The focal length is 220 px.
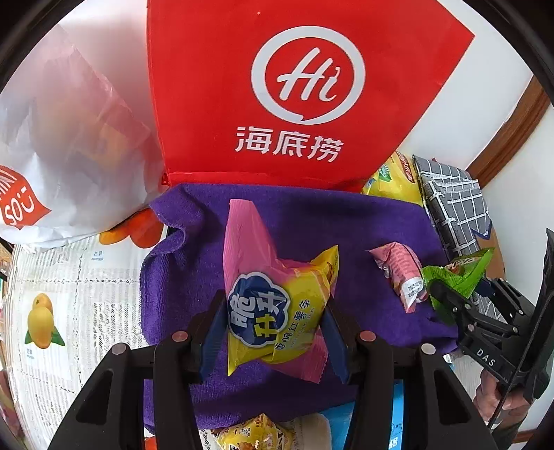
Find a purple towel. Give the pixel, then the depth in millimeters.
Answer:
(193, 277), 175 millimeters

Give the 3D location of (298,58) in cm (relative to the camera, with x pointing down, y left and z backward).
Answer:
(-11.3, -1.5, -11.2)

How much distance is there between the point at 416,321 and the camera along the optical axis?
19.6 centimetres

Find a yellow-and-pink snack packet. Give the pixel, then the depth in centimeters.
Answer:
(273, 312), 8.8 centimeters

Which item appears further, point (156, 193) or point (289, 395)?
point (156, 193)

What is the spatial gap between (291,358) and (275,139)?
0.530 feet

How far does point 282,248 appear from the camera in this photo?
21.7cm

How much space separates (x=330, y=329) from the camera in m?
0.082

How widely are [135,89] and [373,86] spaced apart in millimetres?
236

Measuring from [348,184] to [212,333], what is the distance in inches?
8.25

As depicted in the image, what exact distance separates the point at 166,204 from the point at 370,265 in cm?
22.4

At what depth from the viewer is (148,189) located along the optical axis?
19.9 centimetres

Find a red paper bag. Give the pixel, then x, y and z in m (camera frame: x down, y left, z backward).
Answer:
[277, 89], at (-0.098, -0.001, -0.133)

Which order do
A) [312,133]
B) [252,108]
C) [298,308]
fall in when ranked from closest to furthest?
[298,308] < [252,108] < [312,133]

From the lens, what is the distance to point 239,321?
0.090 m

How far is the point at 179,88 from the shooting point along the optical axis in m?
0.117

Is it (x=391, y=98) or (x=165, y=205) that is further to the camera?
(x=165, y=205)

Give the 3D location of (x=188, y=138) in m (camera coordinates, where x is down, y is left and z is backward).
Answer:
(-0.073, 0.072, -0.156)

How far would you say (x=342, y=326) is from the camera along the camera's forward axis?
3.03 inches

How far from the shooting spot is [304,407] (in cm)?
11.5
